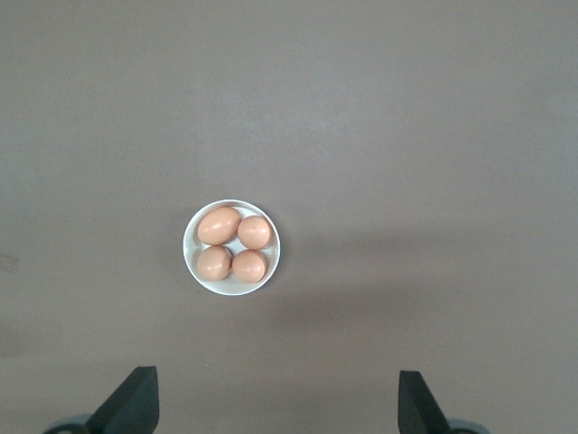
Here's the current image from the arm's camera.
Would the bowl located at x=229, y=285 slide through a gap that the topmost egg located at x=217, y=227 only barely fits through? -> no
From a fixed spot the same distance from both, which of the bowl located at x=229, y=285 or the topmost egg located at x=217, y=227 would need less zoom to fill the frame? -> the bowl
